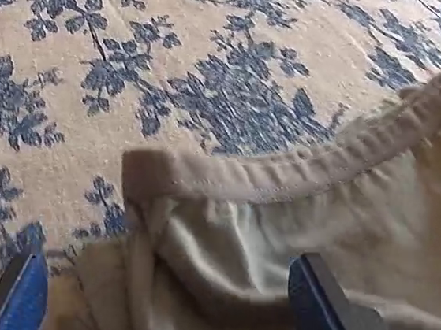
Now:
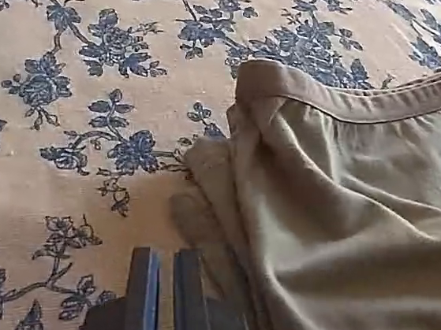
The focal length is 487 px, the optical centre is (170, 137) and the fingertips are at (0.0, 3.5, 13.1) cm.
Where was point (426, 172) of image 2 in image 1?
[379, 248]
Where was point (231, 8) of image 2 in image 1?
[149, 37]
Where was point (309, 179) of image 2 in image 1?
[215, 296]
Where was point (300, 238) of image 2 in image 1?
out of view
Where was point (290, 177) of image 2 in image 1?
[194, 294]
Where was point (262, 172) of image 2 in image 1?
[162, 285]
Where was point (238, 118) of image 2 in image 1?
[131, 218]
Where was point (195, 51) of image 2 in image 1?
[100, 104]
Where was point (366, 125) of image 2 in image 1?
[301, 200]
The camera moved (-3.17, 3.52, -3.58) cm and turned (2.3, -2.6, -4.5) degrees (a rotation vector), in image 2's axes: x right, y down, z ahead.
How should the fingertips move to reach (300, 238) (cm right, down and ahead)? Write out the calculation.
Same point in image 1: out of view, so can't triangulate
Depth by eye ≈ 14.8 cm
Right of the camera ≈ 4.1 cm
Down from the camera ≈ 3.2 cm
From the fingertips = (right, down, depth) - fingertips = (4.1, 3.2, 14.8) - (0.0, 3.5, 13.1) = (4.1, -0.3, 1.7) cm
Between the fingers? no
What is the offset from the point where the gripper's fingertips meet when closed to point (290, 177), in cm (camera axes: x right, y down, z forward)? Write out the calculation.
Same point in image 1: (194, 294)
Lens distortion: small
With the camera's turn undone = (194, 294) rotated by (-2.3, 2.6, 4.5) degrees = (203, 319)
Parallax in y = 319 - 177 = 142 px
Pixels from centre = 319 - 137 = 182 px
Depth = (focal length * move down - pixels from centre * move ahead) / parallax = (487 * 3.52 - 182 * (-3.58)) / 142 = (1714.24 - (-651.56)) / 142 = 2365.8 / 142 = 16.7 cm
Right of the camera = (x - centre x) * depth / focal length = (290 - 170) * 16.7 / 487 = 4.1 cm
Down from the camera = (y - centre y) * depth / focal length = (177 - 137) * 16.7 / 487 = 1.4 cm
From the fingertips = (right, down, depth) - fingertips = (4.1, 1.4, 16.7) - (0.0, 3.5, 13.1) = (4.1, -2.1, 3.6) cm
Between the fingers? no
